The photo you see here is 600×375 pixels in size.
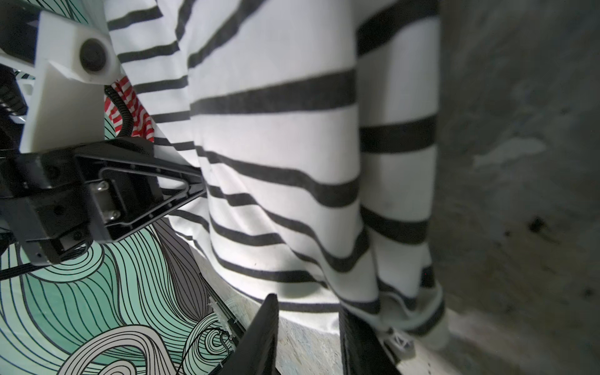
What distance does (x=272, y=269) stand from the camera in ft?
0.343

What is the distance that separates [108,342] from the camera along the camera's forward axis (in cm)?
47.7

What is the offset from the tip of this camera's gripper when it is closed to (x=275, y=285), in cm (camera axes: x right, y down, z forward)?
(-1.5, -0.4, 1.1)

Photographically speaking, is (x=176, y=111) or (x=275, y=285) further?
(x=176, y=111)

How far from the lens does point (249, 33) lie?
0.050m

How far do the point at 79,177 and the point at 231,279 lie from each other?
0.405ft

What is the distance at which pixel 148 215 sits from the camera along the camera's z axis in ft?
0.532

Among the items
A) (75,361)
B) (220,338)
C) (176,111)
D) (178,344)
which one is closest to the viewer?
(176,111)

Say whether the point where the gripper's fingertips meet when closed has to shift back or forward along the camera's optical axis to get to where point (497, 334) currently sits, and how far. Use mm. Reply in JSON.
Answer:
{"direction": "back", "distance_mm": 36}

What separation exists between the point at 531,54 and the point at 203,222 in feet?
0.594

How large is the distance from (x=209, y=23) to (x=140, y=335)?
27.85 inches

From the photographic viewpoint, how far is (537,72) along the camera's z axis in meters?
0.037

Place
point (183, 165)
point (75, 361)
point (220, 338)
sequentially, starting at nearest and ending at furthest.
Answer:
point (183, 165) < point (75, 361) < point (220, 338)

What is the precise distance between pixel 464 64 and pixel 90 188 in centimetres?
20.7

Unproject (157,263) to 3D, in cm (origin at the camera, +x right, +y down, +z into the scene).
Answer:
(-37.9, 18.5, 52.8)

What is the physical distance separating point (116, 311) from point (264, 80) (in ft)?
2.220

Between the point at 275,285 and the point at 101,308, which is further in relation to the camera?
the point at 101,308

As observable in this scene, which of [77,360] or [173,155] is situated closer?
[173,155]

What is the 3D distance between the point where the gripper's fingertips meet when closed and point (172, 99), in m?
0.137

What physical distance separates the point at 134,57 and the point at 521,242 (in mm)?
198

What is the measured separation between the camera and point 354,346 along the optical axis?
6.2 cm

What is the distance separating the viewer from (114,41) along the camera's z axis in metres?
0.133

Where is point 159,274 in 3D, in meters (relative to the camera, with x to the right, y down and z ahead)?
(-0.375, 0.212, 0.533)

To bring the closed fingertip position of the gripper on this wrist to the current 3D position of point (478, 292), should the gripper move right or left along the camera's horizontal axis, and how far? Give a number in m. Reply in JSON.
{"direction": "right", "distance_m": 0.048}

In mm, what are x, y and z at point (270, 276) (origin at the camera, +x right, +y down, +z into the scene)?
(-19, 43, 106)

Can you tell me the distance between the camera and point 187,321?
57.9 centimetres

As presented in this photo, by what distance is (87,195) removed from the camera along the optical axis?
144 millimetres
